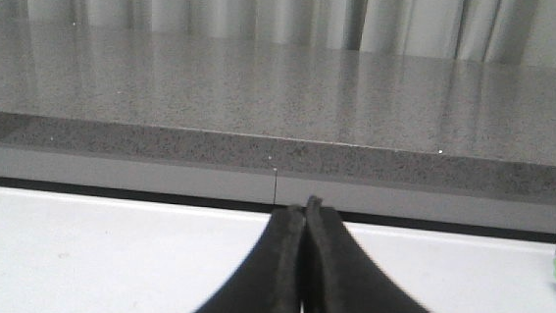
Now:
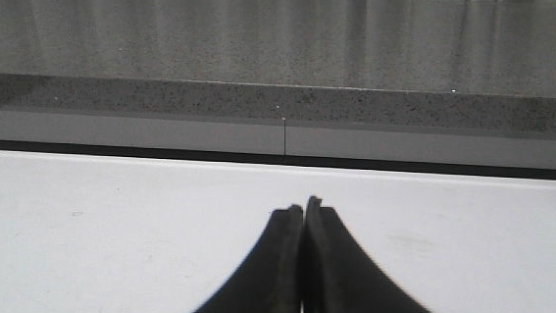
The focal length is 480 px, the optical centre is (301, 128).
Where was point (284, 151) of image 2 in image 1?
[274, 200]
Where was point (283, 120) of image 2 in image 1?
[275, 170]
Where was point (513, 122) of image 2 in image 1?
[497, 184]
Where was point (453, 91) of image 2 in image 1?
[440, 152]
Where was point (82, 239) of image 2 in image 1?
[67, 284]
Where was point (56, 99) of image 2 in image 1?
[51, 139]
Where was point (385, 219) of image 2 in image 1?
hidden
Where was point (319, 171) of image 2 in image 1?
hidden
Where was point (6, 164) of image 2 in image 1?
out of view
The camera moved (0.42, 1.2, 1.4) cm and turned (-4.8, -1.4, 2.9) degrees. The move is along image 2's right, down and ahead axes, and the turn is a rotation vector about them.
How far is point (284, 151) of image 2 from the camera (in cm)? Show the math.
Match in image 1: (274, 200)
Lens distortion: small
Without the rotation = (274, 200) rotated by (4.8, 1.4, -2.9) degrees = (289, 160)
Disparity in y = 160 - 151 = 9 px, too small to triangulate
Depth by eye ~ 55.2 cm
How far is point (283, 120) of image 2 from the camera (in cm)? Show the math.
Match in image 1: (275, 170)
Lens distortion: small
Without the rotation = (275, 170) rotated by (4.8, 1.4, -2.9) degrees = (288, 131)
Disparity in y = 131 - 120 = 11 px
Pixels from centre = 131 - 128 = 3 px
Depth = (focal length * move down - pixels from centre * move ahead) / disparity = (480 * 1.2 - 3 * 1.4) / 11 = (576 - 4.2) / 11 = 571.8 / 11 = 52.0 cm
